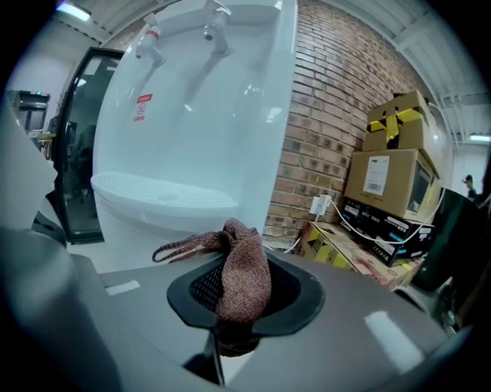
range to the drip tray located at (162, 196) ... 0.091 metres
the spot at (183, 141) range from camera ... 0.118 metres
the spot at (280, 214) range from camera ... 0.546 metres
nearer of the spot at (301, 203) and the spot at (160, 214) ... the spot at (160, 214)
